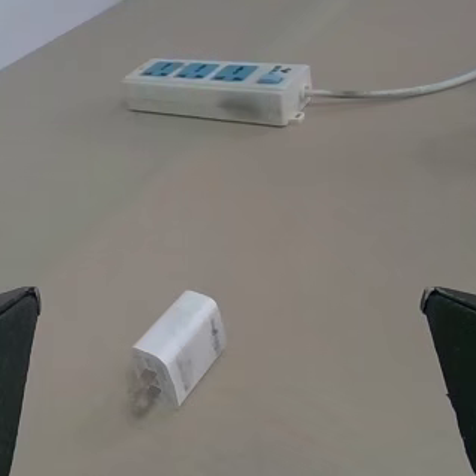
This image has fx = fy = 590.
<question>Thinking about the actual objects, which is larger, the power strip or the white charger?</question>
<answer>the power strip</answer>
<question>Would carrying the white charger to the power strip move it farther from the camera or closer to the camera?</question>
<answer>farther</answer>
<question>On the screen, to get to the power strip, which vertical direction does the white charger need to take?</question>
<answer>up</answer>
